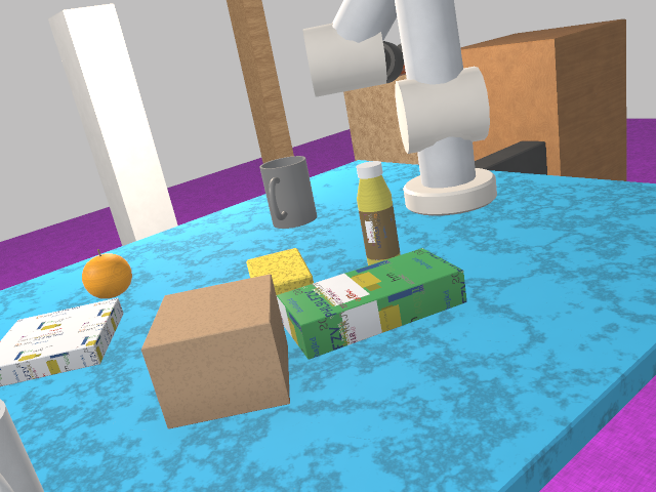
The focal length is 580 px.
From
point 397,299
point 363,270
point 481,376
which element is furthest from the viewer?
point 363,270

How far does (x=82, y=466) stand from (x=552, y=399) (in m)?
0.37

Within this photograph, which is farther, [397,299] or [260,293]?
[397,299]

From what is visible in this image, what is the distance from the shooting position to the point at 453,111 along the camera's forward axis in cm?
81.8

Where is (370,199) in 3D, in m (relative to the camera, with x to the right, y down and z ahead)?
(0.050, -0.055, 0.681)

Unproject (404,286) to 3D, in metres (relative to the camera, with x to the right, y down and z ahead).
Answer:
(0.075, 0.040, 0.574)

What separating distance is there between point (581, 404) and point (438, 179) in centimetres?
49.7

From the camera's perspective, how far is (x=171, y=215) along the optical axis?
274.8 cm

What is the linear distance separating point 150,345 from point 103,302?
0.960 feet

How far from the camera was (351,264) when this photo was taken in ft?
2.46

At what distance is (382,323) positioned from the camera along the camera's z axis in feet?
1.86

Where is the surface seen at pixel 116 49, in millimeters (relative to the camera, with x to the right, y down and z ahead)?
(-900, -835, 2472)

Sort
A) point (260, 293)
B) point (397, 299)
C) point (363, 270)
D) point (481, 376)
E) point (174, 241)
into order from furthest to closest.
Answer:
point (174, 241)
point (363, 270)
point (397, 299)
point (260, 293)
point (481, 376)

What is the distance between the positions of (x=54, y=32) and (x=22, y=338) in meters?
2.27

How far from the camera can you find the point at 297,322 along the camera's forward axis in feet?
1.79

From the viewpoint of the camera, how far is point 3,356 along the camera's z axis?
2.058 feet

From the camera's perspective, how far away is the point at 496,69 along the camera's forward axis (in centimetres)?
192.8

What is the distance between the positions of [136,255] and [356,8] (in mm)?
520

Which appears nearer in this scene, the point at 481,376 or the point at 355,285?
the point at 481,376

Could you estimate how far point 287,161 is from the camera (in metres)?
0.97

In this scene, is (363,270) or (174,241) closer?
(363,270)

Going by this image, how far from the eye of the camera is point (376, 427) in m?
0.44

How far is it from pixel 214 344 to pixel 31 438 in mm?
200
